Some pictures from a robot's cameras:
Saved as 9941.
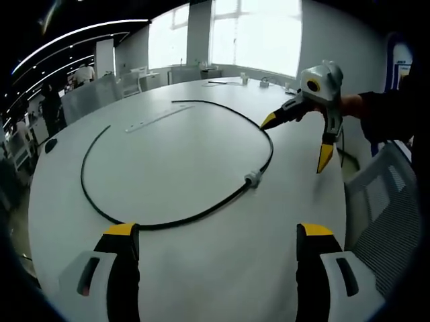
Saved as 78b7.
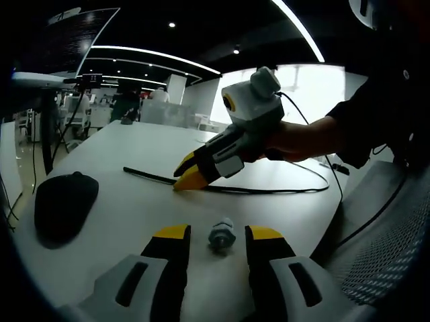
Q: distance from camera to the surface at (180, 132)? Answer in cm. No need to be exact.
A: 89 cm
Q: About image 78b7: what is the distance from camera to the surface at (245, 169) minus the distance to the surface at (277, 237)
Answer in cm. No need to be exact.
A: 31 cm
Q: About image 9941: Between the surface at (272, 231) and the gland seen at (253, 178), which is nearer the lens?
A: the surface at (272, 231)
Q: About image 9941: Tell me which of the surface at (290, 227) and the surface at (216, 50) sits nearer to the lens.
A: the surface at (290, 227)
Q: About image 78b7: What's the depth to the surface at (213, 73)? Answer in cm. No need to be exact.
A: 476 cm
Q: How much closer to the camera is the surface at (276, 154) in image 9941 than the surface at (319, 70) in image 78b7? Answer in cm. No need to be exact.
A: 160 cm
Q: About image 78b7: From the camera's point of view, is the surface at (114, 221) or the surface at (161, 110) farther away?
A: the surface at (161, 110)
